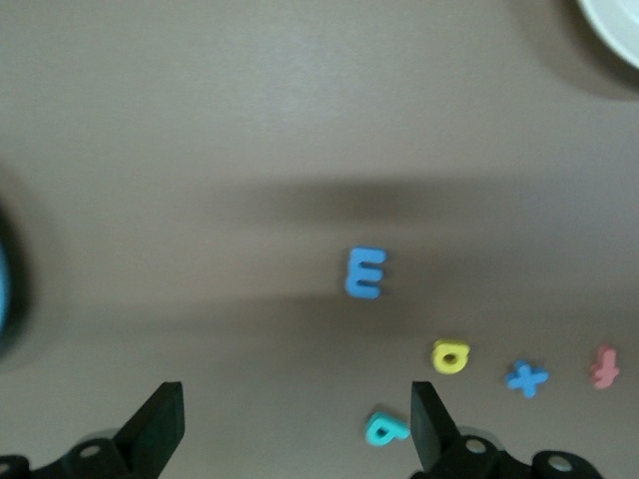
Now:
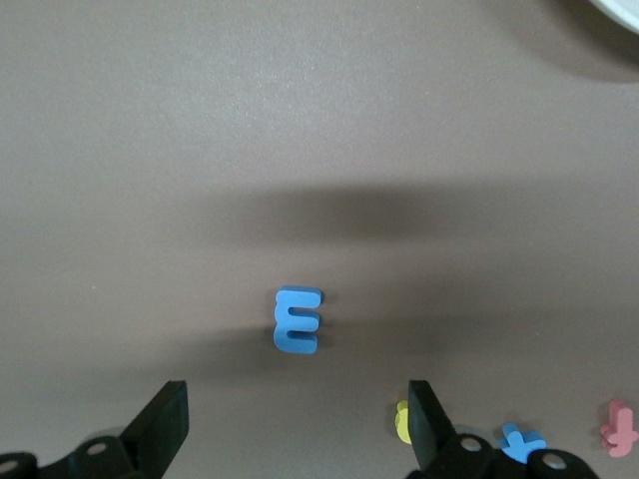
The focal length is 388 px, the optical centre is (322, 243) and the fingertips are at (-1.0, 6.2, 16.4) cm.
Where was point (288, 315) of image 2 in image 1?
[358, 268]
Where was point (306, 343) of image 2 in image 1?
[370, 290]
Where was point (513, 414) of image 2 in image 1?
[524, 353]
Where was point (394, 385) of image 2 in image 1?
[433, 328]
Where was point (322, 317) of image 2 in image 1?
[385, 270]
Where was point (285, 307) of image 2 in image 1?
[357, 262]
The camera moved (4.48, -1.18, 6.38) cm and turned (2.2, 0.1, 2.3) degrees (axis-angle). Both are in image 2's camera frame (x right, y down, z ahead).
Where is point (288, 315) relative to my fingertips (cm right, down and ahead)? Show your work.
Same point in image 1: (358, 268)
Lens distortion: small
With the camera's turn undone = (358, 268) rotated by (-2.2, -0.1, -2.3) degrees = (359, 282)
Parallax in x = 359 - 288 = 71 px
Pixels from centre = 359 - 322 = 37 px
Depth = (focal length * move right - pixels from centre * move ahead) / parallax = (388 * 4.48 - 37 * 6.38) / 71 = (1738.24 - 236.06) / 71 = 1502.18 / 71 = 21.2 cm
Right of the camera = (x - centre x) * depth / focal length = (288 - 322) * 21.2 / 388 = -1.9 cm
Down from the camera = (y - centre y) * depth / focal length = (315 - 243) * 21.2 / 388 = 3.9 cm
Offset = (right, down, depth) - fingertips = (-1.9, 3.9, 21.2) - (-1.0, 6.2, 16.4) = (-0.9, -2.3, 4.8) cm
If I closed now, would that point be between the fingertips? no
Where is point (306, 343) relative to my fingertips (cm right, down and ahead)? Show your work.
Same point in image 1: (370, 290)
Lens distortion: small
With the camera's turn undone = (370, 290) rotated by (-2.2, -0.1, -2.3) degrees = (372, 303)
Parallax in x = 372 - 306 = 66 px
Pixels from centre = 372 - 322 = 50 px
Depth = (focal length * move right - pixels from centre * move ahead) / parallax = (388 * 4.48 - 50 * 6.38) / 66 = (1738.24 - 319) / 66 = 1419.24 / 66 = 21.5 cm
Right of the camera = (x - centre x) * depth / focal length = (306 - 322) * 21.5 / 388 = -0.9 cm
Down from the camera = (y - centre y) * depth / focal length = (343 - 243) * 21.5 / 388 = 5.5 cm
Offset = (right, down, depth) - fingertips = (-0.9, 5.5, 21.5) - (-1.0, 6.2, 16.4) = (0.1, -0.7, 5.1) cm
If I closed now, would that point be between the fingertips? no
